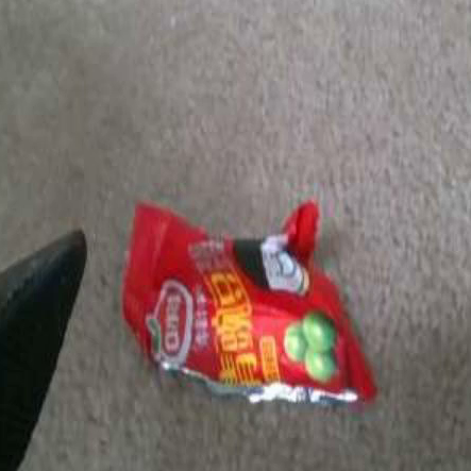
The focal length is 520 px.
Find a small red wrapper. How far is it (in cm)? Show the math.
Location: (242, 322)
Endpoints: (122, 304), (342, 302)
Size in pixels = sqrt((342 - 122)^2 + (304 - 302)^2) = 220 px
True size ≈ 6.8 cm
Depth = focal length * true size / size in pixels = 520 * 6.8 / 220 = 16.1 cm
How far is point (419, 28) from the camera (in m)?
0.200
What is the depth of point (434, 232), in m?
0.173
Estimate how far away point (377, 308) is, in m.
0.165
